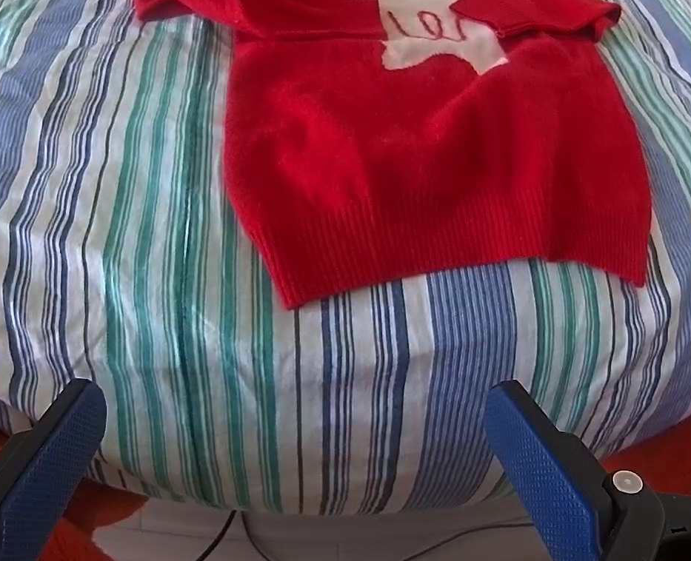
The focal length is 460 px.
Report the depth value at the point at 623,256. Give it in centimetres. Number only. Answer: 26.9
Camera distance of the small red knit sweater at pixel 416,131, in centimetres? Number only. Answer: 28.4
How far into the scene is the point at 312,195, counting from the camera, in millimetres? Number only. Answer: 261
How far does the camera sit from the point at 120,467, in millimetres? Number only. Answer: 246
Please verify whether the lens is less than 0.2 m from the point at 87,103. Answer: No.
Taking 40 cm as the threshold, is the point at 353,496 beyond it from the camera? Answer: No.
